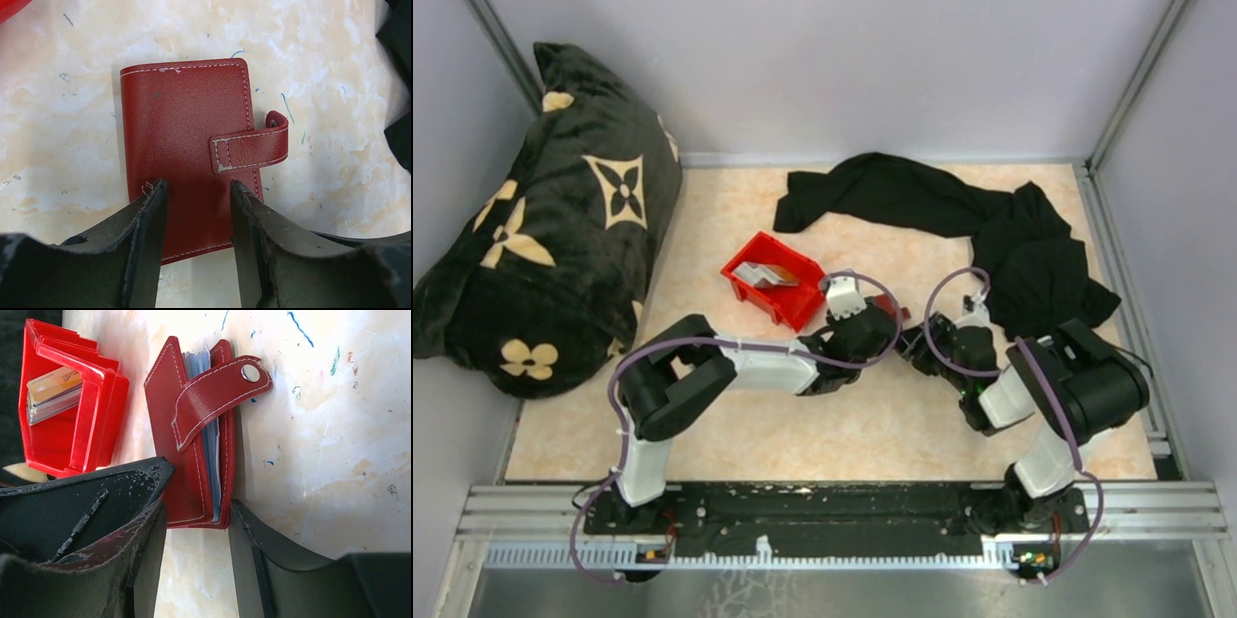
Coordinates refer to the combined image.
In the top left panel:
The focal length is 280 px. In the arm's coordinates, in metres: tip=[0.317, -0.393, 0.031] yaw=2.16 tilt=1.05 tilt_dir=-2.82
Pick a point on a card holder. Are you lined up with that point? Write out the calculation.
Card holder: at (183, 124)
Spot straight below the gripper: (194, 187)
Gap right in the picture ≈ -0.009 m
Gap up in the picture ≈ 0.032 m
Picture right, in the arm's axes = (cos(yaw), sin(yaw)) = (cos(2.16), sin(2.16)) = (-0.556, 0.831)
Picture up, in the arm's axes = (-sin(yaw), cos(yaw)) = (-0.831, -0.556)
Move = gap right × picture right + gap up × picture up = -0.009 × (-0.556, 0.831) + 0.032 × (-0.831, -0.556) = (-0.022, -0.025) m
Goal = tip + move = (0.317, -0.393) + (-0.022, -0.025) = (0.295, -0.418) m
Distance to move = √((-0.022)² + (-0.025)²) = 0.033 m
Lined up (within 0.02 m)? 0.033 ≥ 0.02, so no
